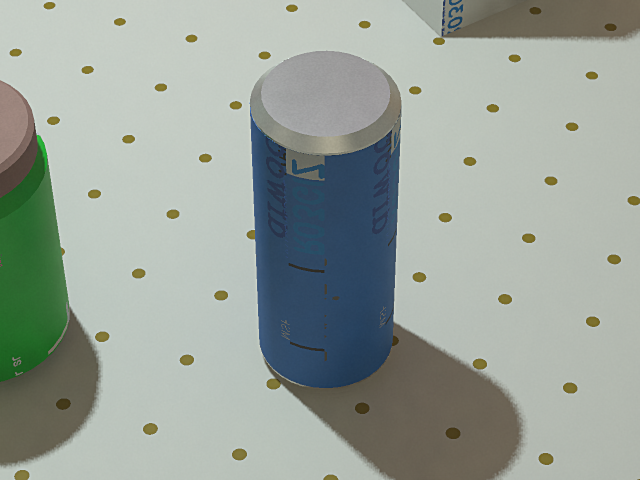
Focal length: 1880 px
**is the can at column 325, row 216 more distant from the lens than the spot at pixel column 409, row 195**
Nope.

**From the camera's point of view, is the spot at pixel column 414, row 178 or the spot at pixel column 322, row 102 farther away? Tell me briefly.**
Probably the spot at pixel column 414, row 178.

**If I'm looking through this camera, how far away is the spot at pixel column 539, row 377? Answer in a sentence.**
The spot at pixel column 539, row 377 sits about 73.9 cm away.

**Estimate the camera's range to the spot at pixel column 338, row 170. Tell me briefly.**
Approximately 64.5 cm.

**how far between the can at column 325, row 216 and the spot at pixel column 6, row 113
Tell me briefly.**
Roughly 12.4 cm.

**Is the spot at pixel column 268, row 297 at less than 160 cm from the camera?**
Yep.

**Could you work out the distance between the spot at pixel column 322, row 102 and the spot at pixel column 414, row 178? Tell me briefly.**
Around 17.2 cm, point to point.

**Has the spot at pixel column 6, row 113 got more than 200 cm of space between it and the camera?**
Nope.

